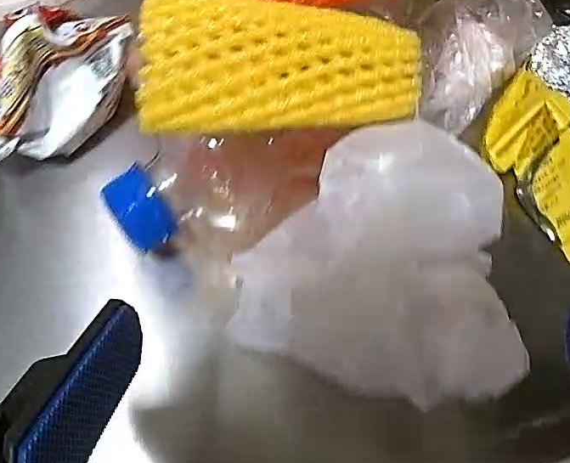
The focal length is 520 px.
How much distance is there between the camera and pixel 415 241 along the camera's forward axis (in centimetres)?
14.9

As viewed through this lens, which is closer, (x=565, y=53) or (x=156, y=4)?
(x=156, y=4)

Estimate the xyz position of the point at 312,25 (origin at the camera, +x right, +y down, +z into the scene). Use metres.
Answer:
(0.008, -0.064, 0.154)

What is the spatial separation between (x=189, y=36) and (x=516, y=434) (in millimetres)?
185

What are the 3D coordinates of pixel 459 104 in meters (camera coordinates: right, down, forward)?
(0.086, -0.062, 0.243)

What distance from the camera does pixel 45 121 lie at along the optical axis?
0.218 metres

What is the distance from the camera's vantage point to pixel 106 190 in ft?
0.601

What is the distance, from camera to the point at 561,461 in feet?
0.572

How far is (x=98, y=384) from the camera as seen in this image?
9.8 centimetres

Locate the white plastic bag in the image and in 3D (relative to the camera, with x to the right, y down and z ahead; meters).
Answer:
(380, 262), at (0.028, 0.010, 0.154)

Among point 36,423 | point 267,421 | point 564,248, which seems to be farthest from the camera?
point 564,248

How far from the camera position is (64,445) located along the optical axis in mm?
83

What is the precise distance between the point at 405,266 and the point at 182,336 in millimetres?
94

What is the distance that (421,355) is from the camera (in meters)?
0.155

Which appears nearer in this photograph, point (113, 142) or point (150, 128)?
point (150, 128)

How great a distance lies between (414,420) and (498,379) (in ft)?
0.145

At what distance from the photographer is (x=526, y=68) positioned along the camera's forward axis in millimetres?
248

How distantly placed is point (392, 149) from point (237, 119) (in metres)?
0.050
